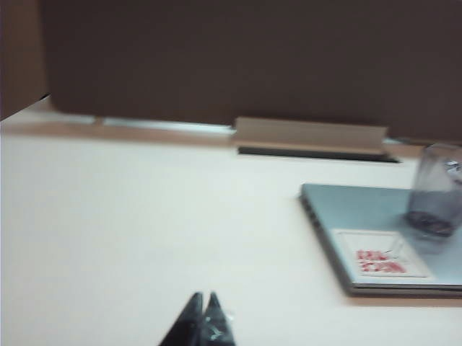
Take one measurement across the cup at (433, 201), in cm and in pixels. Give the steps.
Real size: about 12.2 cm
Opposite edges: (433, 144), (433, 233)
Apparent size = 233 - 144 = 89 px
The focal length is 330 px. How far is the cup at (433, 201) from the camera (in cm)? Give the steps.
Distance = focal length * real size / apparent size = 330 * 12.2 / 89 = 45.2 cm
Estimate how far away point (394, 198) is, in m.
0.52
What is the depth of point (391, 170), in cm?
69.1
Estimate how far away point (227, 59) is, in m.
0.71
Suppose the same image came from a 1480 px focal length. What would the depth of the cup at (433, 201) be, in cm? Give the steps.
Distance = focal length * real size / apparent size = 1480 * 12.2 / 89 = 202.9 cm
